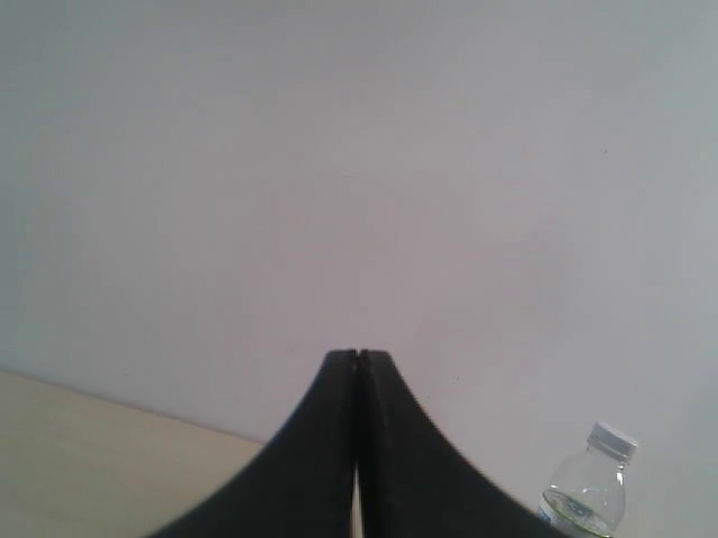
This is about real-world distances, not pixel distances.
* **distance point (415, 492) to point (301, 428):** 2.2 cm
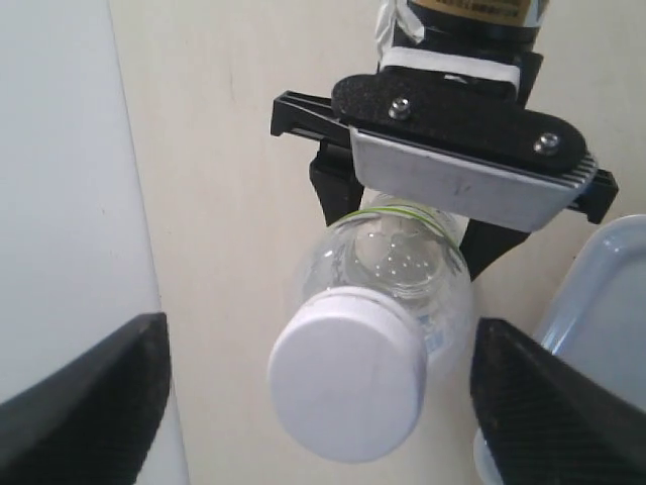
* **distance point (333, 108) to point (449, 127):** 3.8 cm
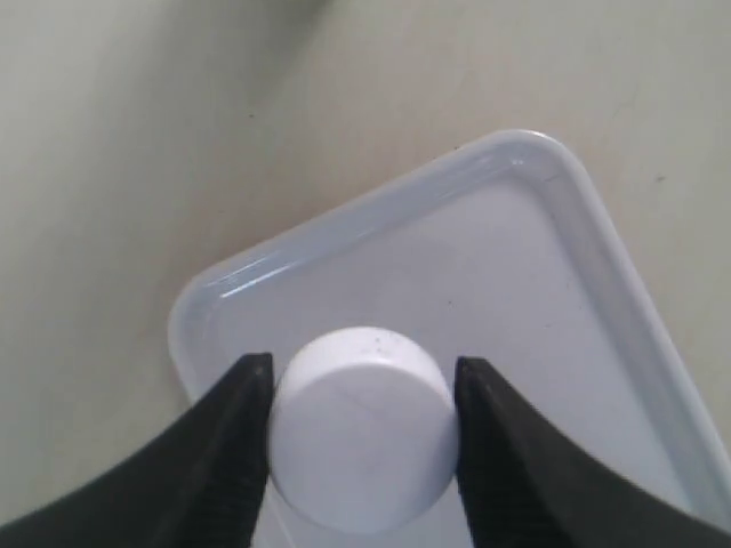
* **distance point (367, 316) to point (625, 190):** 12.6 cm
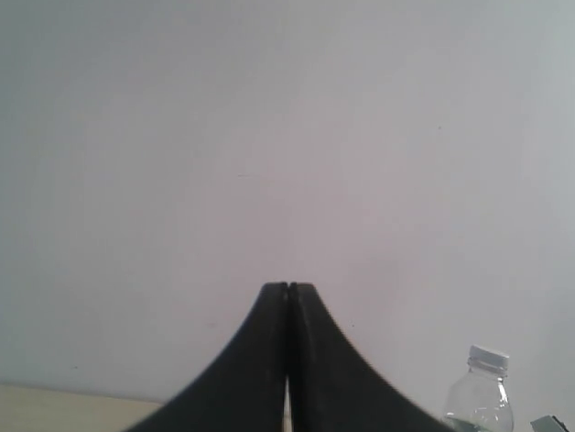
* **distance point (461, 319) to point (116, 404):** 56.4 cm
